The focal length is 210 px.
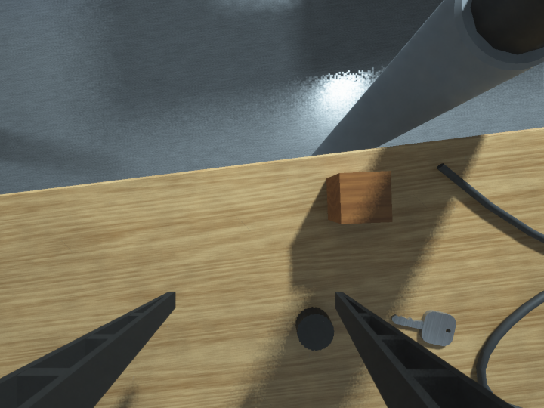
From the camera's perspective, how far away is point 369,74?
867 millimetres

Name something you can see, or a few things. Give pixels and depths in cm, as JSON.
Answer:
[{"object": "cube", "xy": [360, 197], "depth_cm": 14.5}, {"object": "cap", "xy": [314, 329], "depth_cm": 17.0}, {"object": "key", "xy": [431, 326], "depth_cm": 17.8}]

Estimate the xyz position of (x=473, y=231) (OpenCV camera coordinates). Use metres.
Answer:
(0.169, 0.023, 0.180)

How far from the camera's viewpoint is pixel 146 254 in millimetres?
180

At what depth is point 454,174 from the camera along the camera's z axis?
0.570ft

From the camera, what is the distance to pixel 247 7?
864 mm

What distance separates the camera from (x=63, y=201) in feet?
0.590

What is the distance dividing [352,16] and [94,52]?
3.461 ft

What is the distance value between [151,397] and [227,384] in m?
0.065

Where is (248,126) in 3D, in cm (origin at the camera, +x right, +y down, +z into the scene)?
(-9.7, -31.5, 87.0)

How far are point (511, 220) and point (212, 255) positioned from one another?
0.247 meters

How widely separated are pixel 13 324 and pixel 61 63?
1.150 m

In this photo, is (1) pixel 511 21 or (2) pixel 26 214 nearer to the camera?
(1) pixel 511 21

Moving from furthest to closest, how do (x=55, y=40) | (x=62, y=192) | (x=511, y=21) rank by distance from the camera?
(x=55, y=40)
(x=62, y=192)
(x=511, y=21)

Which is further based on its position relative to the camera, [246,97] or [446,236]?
[246,97]

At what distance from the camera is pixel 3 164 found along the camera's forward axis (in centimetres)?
87.2

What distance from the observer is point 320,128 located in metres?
0.870

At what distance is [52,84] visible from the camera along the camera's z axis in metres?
0.868
